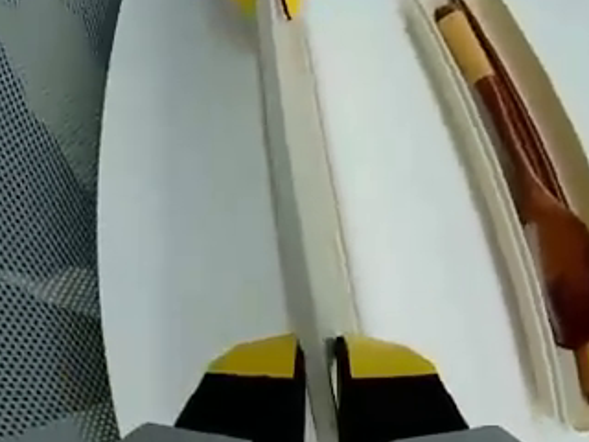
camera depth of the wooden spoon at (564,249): 13 cm
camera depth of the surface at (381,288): 16 cm
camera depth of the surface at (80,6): 21 cm
